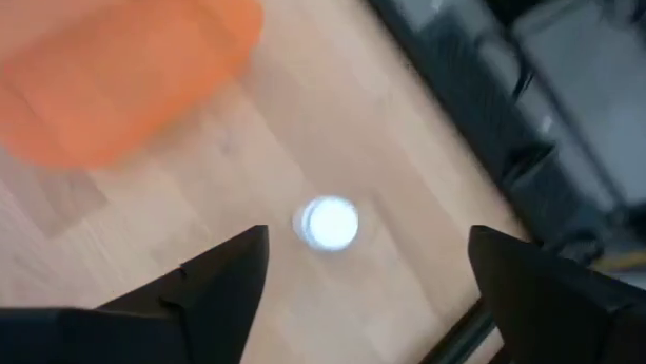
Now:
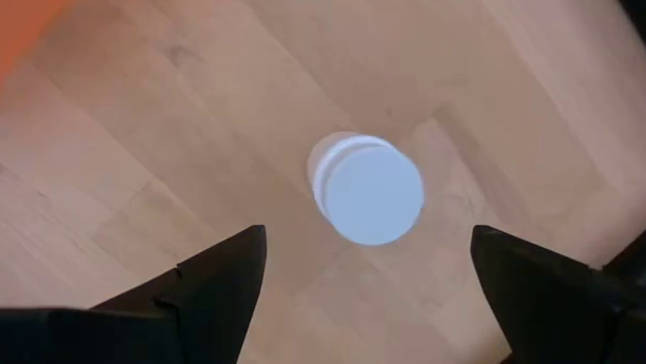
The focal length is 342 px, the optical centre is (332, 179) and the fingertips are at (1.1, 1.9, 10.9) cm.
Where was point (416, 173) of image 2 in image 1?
[356, 226]
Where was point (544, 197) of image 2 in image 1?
[434, 252]
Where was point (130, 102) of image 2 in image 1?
[195, 173]
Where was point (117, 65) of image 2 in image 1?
[192, 154]
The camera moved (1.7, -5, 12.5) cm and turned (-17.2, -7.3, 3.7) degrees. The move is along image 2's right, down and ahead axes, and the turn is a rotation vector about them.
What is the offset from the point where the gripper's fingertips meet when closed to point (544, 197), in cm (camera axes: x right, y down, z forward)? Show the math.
In image 1: (434, 252)
Lens distortion: small
Corrected for the turn = (434, 252) rotated by (17.2, 7.3, -3.7) degrees = (483, 141)
Parallax in x = 483 - 544 = -61 px
Pixels from centre = 483 - 332 = 151 px
Depth = (focal length × move right - pixels from centre × move ahead) / parallax = (342 × 1.7 - 151 × 12.5) / (-61) = (581.4 - 1887.5) / (-61) = -1306.1 / (-61) = 21.4 cm
Right of the camera ≈ 13.4 cm
Down from the camera ≈ 1.2 cm
From the fingertips = (right, down, depth) - fingertips = (13.4, 1.2, 21.4) - (1.1, 1.9, 10.9) = (12.3, -0.7, 10.5) cm
Between the fingers? no
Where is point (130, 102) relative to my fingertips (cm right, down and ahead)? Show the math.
In image 1: (195, 173)
Lens distortion: small
Corrected for the turn = (195, 173) rotated by (17.2, 7.3, -3.7) degrees = (235, 77)
Parallax in x = 235 - 130 = 105 px
Pixels from centre = 235 - 332 = -97 px
Depth = (focal length × move right - pixels from centre × move ahead) / parallax = (342 × 1.7 - (-97) × 12.5) / 105 = (581.4 - (-1212.5)) / 105 = 1793.9 / 105 = 17.1 cm
Right of the camera ≈ -10.3 cm
Down from the camera ≈ -3.8 cm
From the fingertips = (right, down, depth) - fingertips = (-10.3, -3.8, 17.1) - (1.1, 1.9, 10.9) = (-11.4, -5.7, 6.2) cm
Between the fingers? no
